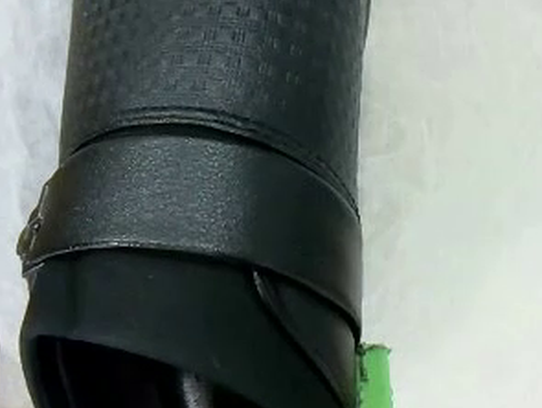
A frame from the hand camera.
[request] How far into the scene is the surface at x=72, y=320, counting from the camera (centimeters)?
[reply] 10.6 centimeters
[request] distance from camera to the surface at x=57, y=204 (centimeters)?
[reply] 11.9 centimeters
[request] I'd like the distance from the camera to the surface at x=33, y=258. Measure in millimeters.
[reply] 118 millimeters
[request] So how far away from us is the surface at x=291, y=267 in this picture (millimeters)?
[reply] 112 millimeters
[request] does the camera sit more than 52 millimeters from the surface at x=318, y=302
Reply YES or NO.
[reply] YES
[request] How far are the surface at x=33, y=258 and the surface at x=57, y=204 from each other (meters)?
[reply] 0.011 meters
